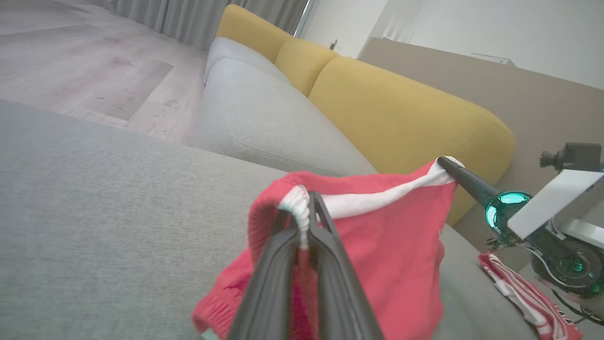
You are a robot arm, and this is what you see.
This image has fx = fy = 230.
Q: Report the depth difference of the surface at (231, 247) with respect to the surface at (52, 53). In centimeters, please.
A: -90.9 cm
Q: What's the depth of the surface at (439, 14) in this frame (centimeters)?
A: 149.0 cm
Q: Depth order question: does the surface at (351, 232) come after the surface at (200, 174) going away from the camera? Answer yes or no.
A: no
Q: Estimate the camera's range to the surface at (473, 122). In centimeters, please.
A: 64.4 cm
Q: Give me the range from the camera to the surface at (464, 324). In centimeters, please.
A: 26.2 cm
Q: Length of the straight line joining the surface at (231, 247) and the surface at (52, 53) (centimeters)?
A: 168.9 cm
